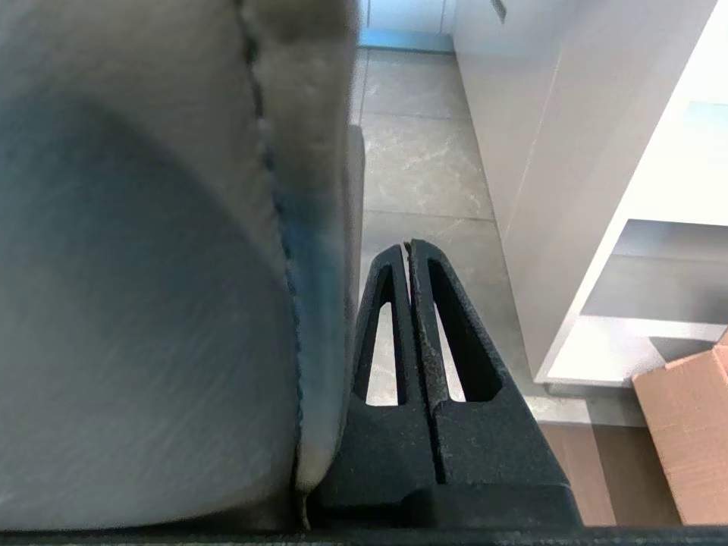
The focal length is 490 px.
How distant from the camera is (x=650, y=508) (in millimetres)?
775

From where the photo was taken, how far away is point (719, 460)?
0.669m

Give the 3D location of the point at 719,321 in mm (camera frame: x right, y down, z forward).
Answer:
(680, 94, 919)

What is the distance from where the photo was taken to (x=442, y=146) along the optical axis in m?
1.540

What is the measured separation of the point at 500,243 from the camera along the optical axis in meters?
1.224

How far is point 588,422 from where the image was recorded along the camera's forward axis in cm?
87.8

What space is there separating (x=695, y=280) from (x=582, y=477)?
48.7cm

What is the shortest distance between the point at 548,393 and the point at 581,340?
12.1cm

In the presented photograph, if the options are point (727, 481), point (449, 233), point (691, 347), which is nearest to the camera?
point (727, 481)

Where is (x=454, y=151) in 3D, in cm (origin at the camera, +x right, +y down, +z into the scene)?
(28.2, -37.9, 152.0)

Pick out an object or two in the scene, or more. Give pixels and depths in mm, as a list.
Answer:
- cardboard box [716,409]: 714 mm

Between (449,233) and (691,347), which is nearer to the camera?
(691,347)

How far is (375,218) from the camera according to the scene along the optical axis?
1298mm

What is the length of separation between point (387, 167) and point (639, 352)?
34.18 inches

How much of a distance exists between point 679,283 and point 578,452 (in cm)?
41.8

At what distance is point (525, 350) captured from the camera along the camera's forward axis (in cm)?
97.1

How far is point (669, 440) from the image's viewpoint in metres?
0.739
